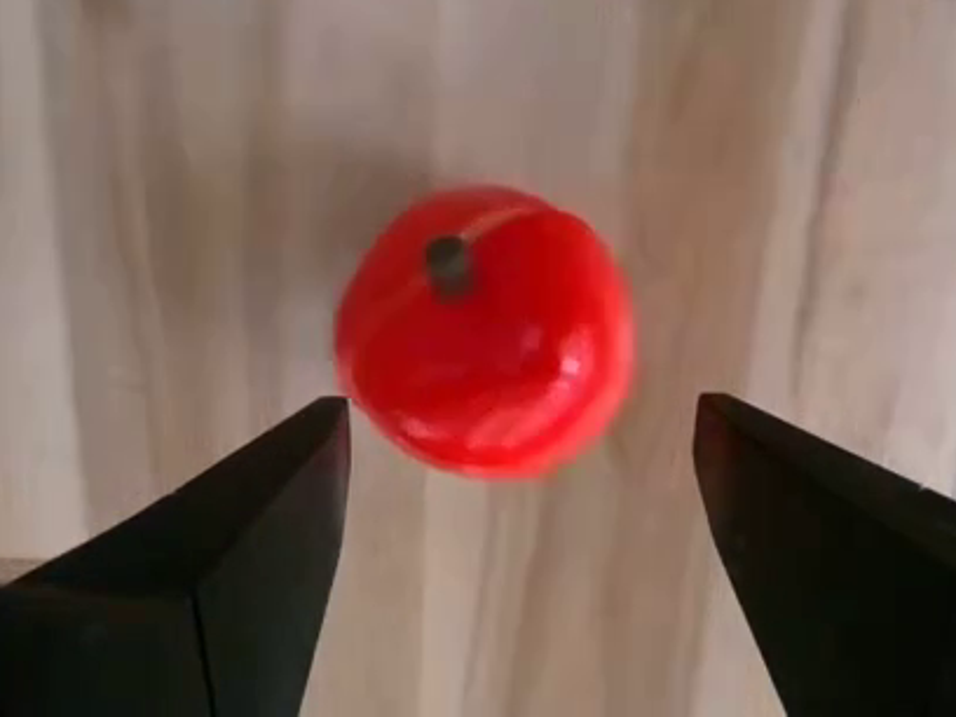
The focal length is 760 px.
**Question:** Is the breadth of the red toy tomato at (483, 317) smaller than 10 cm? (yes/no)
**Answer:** yes

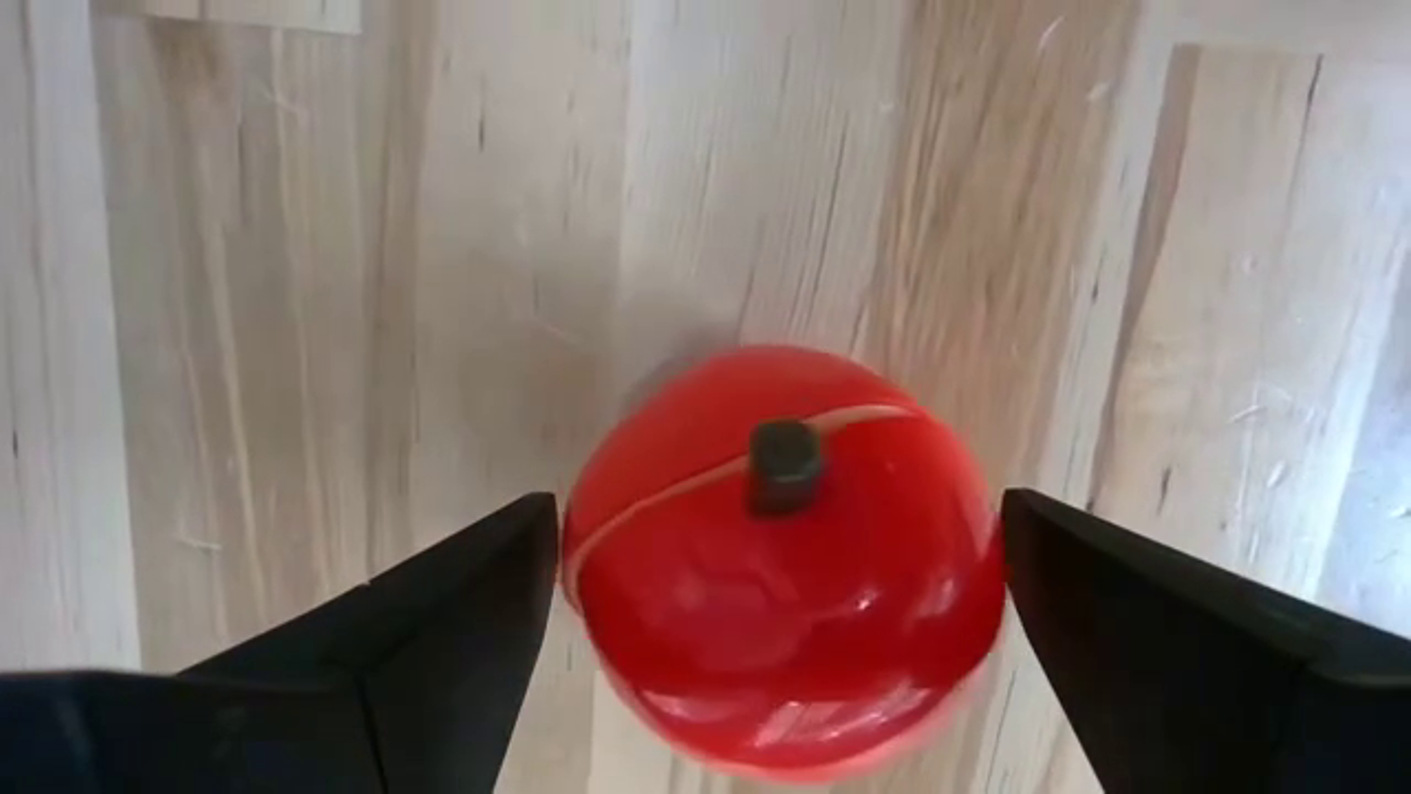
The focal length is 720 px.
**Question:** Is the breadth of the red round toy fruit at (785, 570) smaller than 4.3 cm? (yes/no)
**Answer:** no

